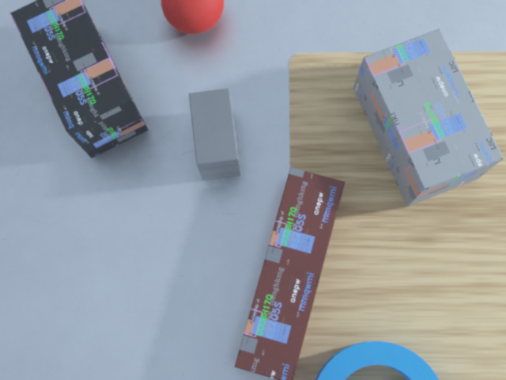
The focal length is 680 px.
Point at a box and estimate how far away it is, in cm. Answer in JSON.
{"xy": [290, 275], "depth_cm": 58.6}
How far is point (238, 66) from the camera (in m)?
0.672
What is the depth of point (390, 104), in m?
0.581
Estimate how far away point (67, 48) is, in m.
0.588
